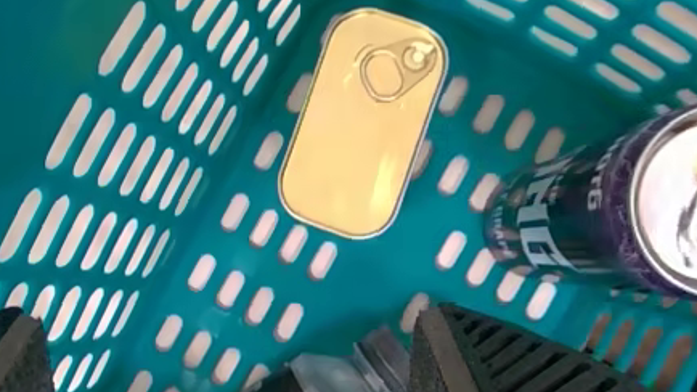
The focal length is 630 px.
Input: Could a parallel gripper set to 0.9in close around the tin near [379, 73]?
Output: No.
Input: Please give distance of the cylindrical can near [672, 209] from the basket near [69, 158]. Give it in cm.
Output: 18.3cm.
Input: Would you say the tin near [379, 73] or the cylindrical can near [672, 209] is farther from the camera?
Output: The tin.
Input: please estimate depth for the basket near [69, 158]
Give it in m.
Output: 0.206m.
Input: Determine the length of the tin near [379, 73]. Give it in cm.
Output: 10.0cm.
